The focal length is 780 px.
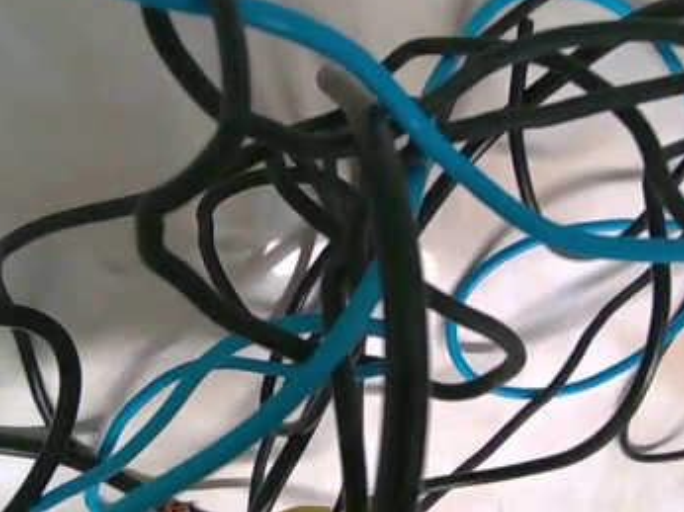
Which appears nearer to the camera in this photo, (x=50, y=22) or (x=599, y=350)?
(x=50, y=22)

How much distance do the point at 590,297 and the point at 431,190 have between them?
0.139 ft

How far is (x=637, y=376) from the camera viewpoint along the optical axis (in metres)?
0.143

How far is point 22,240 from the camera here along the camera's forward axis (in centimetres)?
9.3

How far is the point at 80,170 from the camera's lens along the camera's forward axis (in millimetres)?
94

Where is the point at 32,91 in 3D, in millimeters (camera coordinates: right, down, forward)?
(-35, -19, 87)

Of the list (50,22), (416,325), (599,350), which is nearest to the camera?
(416,325)

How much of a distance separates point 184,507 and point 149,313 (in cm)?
3.7

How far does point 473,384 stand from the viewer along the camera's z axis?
12.8 cm

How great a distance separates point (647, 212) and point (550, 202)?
0.017m

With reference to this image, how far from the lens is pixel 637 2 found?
109mm

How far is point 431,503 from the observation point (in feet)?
0.481

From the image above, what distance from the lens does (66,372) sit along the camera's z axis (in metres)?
0.101

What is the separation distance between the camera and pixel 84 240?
0.098m

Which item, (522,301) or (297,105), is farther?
(522,301)

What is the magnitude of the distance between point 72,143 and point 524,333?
0.265 feet

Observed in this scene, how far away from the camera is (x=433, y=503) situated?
5.79 inches

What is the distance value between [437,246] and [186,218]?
3.9 cm

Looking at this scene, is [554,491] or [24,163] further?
[554,491]

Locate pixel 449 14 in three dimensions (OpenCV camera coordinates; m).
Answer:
(0.014, -0.031, 0.101)

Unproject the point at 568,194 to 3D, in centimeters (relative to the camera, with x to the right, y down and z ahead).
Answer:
(3.5, -1.0, 12.2)

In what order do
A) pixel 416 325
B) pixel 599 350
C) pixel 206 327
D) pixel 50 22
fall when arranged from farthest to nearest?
pixel 599 350 → pixel 206 327 → pixel 50 22 → pixel 416 325

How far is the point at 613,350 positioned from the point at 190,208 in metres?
0.086
